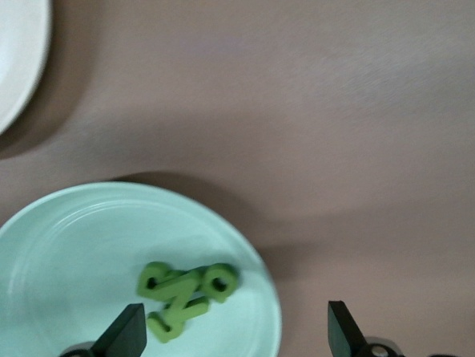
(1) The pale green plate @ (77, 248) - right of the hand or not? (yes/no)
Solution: no
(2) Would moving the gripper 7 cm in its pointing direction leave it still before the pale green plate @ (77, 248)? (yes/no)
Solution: no
